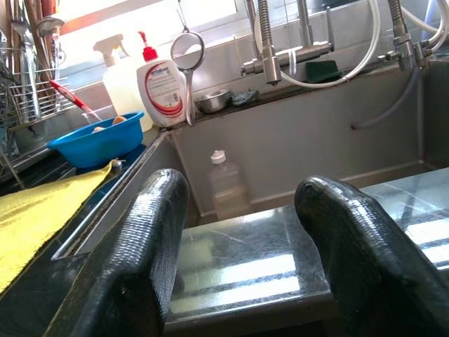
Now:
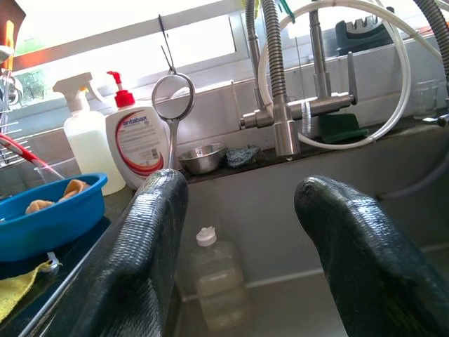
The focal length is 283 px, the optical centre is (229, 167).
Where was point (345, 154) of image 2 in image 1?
[325, 91]
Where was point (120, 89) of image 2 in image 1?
[146, 46]
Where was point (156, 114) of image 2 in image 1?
[174, 66]
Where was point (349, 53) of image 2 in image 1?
[328, 8]
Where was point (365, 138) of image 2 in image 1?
[340, 78]
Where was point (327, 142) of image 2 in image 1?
[310, 82]
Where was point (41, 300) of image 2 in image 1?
[118, 176]
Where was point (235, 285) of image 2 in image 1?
[241, 196]
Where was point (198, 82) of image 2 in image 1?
[208, 39]
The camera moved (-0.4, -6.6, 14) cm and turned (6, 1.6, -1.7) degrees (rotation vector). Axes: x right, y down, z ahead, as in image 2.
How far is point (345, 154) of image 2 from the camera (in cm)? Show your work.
Match in image 1: (325, 91)
Lens distortion: small
With the camera's turn undone = (325, 91) rotated by (-6, -1.6, 1.7) degrees = (316, 125)
Disparity in x = 316 - 345 = -29 px
Pixels from centre = 316 - 229 = 87 px
Depth = (focal length * move right - pixels from centre * move ahead) / disparity = (283 * (-0.4) - 87 * 14) / (-29) = (-113.2 - 1218) / (-29) = -1331.2 / (-29) = 45.9 cm
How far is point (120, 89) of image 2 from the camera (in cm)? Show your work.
Match in image 1: (146, 46)
Lens distortion: small
With the camera's turn undone = (146, 46) rotated by (-6, -1.6, 1.7) degrees = (144, 76)
Disparity in x = 144 - 120 = 24 px
Pixels from centre = 144 - 229 = -85 px
Depth = (focal length * move right - pixels from centre * move ahead) / disparity = (283 * (-0.4) - (-85) * 14) / 24 = (-113.2 - (-1190)) / 24 = 1076.8 / 24 = 44.9 cm
